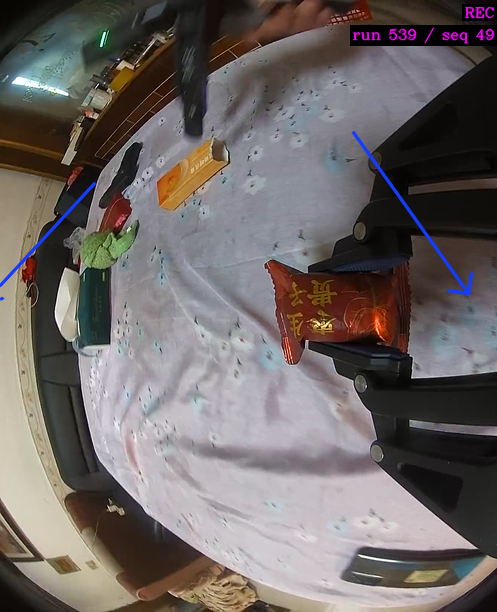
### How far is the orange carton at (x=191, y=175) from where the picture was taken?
23.0 centimeters

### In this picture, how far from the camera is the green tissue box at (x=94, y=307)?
34.1 centimeters

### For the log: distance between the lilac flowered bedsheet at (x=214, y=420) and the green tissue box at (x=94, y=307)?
29.1 centimeters

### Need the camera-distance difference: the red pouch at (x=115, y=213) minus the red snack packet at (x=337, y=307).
27.5 centimeters

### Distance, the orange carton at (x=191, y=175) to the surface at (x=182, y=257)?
9.7 centimeters

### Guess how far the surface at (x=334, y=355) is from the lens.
9.2 centimeters

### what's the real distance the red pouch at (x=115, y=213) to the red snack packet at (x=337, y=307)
44.0 centimeters

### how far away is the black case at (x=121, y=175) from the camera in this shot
37.3 centimeters

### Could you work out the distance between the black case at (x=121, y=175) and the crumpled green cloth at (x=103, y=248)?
17.7 centimeters

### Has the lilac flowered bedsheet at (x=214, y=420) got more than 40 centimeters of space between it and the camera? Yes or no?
No

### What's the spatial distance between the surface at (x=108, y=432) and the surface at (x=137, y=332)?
28.8 centimeters

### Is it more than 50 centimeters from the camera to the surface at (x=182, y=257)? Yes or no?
No

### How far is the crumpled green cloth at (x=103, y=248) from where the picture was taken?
33.4 centimeters

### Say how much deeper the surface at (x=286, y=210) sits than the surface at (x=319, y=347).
8.6 centimeters

